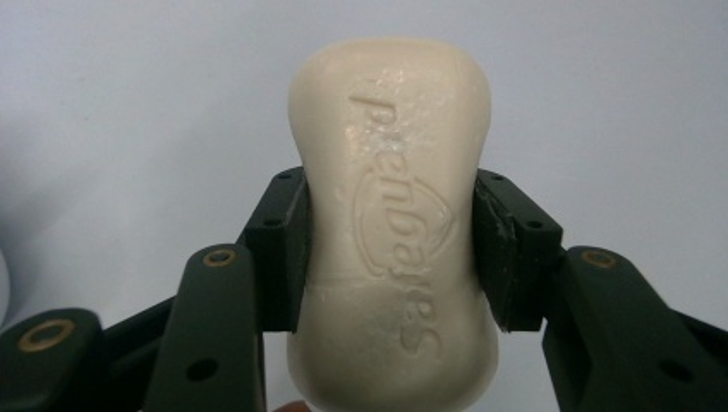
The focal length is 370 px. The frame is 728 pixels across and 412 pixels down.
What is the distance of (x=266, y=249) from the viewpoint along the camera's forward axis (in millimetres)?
74

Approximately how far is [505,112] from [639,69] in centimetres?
7.6

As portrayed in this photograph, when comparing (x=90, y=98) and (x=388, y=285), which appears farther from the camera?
(x=90, y=98)

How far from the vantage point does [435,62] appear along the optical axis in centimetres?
7.8

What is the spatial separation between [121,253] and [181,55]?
0.10 m

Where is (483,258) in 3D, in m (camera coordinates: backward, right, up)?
(-0.086, 0.028, -0.012)

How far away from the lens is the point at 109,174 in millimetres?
178

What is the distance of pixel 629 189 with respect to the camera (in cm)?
18.0

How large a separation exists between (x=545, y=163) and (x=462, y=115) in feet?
0.40

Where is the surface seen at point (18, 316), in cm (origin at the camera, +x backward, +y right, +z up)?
(-16.8, -15.6, -5.1)

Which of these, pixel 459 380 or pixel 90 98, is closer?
pixel 459 380

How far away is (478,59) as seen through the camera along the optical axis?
19.0 cm

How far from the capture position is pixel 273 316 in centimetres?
7.7

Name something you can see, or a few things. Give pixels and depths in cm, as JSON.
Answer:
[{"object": "cream soap bar", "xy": [390, 213], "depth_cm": 7.8}]

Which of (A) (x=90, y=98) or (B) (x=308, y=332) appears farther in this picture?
(A) (x=90, y=98)

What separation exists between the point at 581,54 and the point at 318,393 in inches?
8.06

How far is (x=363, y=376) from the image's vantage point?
0.08m

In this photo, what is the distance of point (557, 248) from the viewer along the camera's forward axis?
7.2 cm
